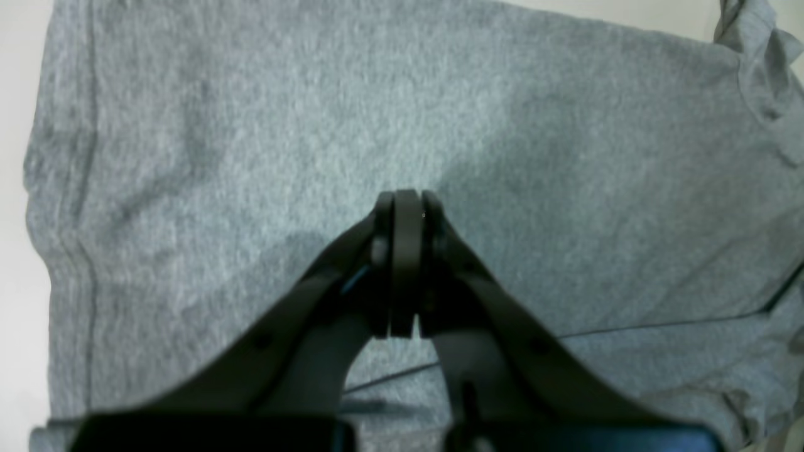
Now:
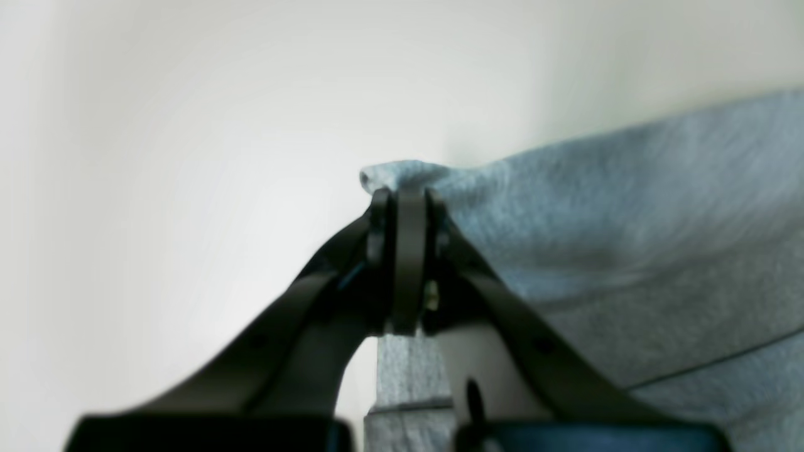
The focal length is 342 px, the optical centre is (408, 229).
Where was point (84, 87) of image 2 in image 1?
out of view
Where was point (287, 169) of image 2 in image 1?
[23, 41]
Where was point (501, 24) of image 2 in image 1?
out of view
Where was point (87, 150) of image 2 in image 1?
out of view
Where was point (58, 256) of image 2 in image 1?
out of view
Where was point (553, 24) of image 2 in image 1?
out of view
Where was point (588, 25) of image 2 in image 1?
out of view
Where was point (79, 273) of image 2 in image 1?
out of view
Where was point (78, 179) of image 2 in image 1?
out of view
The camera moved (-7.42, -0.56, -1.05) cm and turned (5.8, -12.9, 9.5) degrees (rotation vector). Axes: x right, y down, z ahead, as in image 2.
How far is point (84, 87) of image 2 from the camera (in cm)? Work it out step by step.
Same point in image 1: out of view, so can't triangulate
Depth by eye ≈ 19.5 cm
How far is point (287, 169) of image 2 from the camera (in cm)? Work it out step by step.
Same point in image 1: (23, 41)
Lens distortion: too large to triangulate
Depth by eye ≈ 20.2 cm
